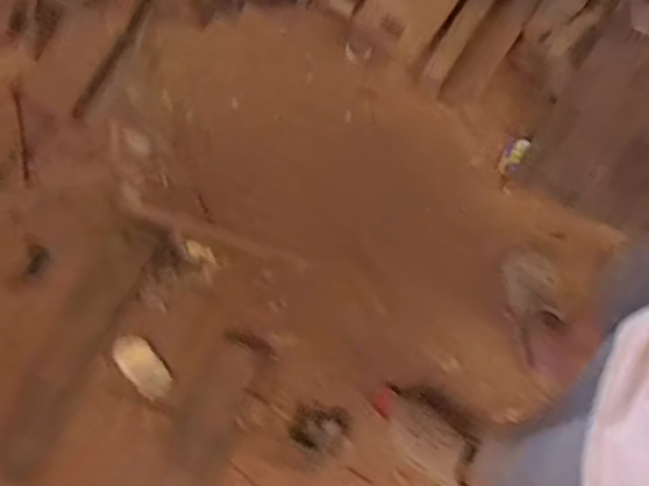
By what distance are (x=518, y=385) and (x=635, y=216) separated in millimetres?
427

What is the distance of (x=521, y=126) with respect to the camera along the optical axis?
1.47 metres

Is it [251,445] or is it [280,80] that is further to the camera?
[280,80]

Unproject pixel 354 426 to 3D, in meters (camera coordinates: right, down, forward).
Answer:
(0.060, 0.370, 1.316)

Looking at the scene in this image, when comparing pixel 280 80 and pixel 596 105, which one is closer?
pixel 596 105

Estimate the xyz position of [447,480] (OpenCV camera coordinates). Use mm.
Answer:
(239, 464, 1272)

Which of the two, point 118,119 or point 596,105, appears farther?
point 118,119

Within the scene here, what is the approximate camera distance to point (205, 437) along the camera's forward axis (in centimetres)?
133.0

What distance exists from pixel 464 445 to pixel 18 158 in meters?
1.13

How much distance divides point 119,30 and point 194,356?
0.73 meters

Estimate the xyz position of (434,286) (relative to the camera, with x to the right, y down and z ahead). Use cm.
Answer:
(24.8, 9.9, 147.4)

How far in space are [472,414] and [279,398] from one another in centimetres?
39.4

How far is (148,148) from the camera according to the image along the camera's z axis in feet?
4.77

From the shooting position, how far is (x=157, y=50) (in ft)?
4.79

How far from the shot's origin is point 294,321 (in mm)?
1404

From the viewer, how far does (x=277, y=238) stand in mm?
1474

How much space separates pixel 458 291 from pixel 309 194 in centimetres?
40.4

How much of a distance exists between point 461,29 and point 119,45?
0.75 meters

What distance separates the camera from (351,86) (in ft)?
5.04

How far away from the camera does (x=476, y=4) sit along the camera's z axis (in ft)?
4.35

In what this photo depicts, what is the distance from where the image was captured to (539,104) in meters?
1.43
